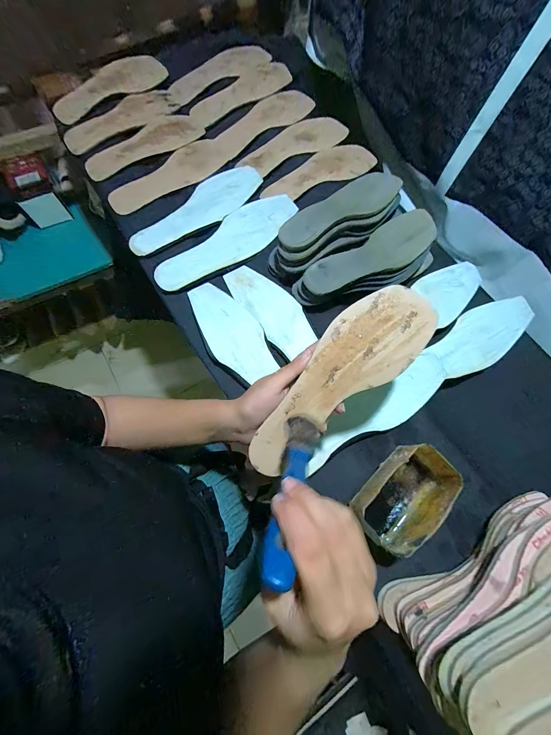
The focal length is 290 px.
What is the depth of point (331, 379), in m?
0.29
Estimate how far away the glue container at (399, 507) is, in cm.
36.2
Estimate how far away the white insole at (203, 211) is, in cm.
51.8
